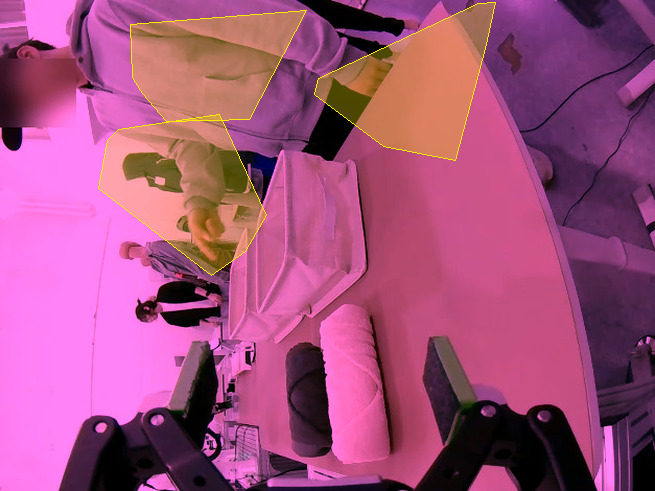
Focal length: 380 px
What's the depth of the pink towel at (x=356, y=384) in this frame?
approx. 47.0 cm
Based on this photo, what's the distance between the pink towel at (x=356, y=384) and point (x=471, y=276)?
approx. 21.3 cm
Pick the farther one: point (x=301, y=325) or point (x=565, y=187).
point (x=565, y=187)
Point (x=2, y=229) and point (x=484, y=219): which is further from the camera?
point (x=2, y=229)
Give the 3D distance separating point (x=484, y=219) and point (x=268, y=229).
approx. 57.4 cm
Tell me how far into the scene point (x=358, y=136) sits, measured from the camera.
approx. 65.9 cm
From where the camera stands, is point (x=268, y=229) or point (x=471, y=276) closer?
point (x=471, y=276)
